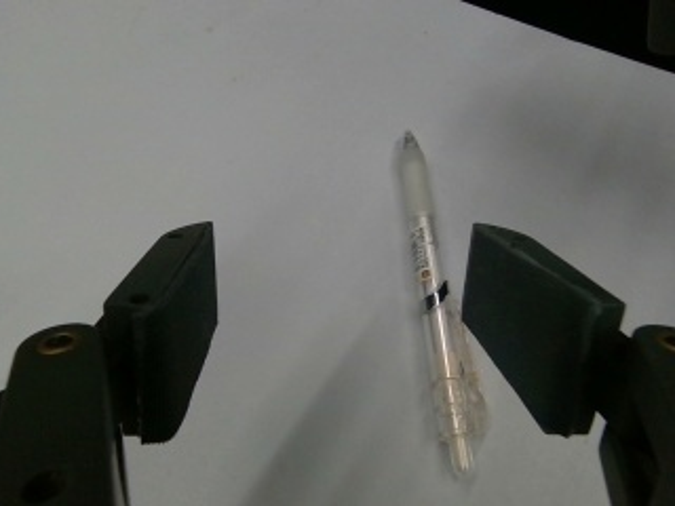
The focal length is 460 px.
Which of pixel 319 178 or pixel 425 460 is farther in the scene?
pixel 319 178

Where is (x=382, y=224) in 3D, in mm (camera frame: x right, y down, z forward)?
(19, -12, 200)

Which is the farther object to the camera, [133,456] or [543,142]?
[543,142]

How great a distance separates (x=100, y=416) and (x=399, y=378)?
12.2 centimetres

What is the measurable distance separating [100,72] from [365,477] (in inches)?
9.34

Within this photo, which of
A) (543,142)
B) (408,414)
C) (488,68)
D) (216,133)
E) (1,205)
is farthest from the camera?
(488,68)

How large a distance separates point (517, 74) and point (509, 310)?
0.747 ft

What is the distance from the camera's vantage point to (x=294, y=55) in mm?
265

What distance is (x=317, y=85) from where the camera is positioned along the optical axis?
0.251m

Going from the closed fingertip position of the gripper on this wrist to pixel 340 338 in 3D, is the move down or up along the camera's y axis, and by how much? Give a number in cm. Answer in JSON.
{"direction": "down", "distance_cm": 2.4}

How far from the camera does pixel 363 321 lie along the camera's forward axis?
17.3 cm

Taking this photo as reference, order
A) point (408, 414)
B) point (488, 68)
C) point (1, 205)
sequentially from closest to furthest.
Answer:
point (408, 414)
point (1, 205)
point (488, 68)

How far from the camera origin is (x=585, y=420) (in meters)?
0.080

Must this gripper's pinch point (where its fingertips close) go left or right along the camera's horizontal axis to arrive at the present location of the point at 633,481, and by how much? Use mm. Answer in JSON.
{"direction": "right", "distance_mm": 40}

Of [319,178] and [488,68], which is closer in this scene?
[319,178]

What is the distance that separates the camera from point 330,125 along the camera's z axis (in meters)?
0.233

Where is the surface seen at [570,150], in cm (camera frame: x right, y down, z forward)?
(11.9, -5.3, 24.1)

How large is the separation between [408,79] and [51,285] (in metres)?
0.209

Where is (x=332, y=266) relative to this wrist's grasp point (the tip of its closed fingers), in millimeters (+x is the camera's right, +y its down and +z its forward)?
(-6, -2, 72)

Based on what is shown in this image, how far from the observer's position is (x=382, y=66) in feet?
0.876

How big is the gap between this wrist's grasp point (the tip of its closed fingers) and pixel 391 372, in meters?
0.062

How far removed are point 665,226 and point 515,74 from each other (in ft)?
0.392

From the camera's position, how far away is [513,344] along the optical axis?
94mm

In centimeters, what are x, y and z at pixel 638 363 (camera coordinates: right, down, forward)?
(4.6, 1.7, 7.2)

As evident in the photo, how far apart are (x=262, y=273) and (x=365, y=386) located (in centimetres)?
5.9

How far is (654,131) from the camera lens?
0.257m

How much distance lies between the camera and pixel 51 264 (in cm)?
17.2
